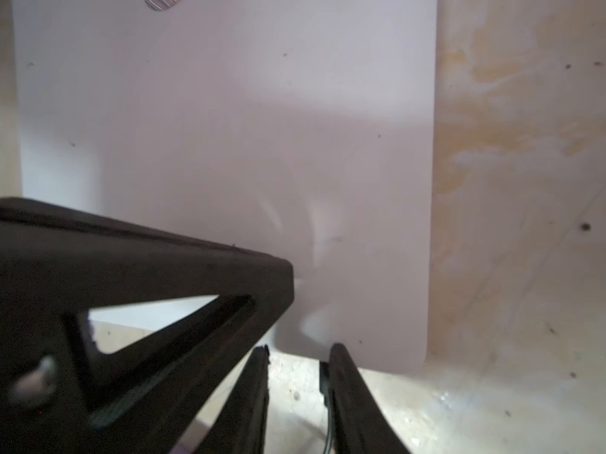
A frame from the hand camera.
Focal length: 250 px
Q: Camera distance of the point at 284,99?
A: About 98 mm.
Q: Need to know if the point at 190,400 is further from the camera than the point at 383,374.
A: No.
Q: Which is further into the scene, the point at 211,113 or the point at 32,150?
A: The point at 32,150.
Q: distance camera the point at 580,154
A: About 88 mm.
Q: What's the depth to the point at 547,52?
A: About 89 mm.
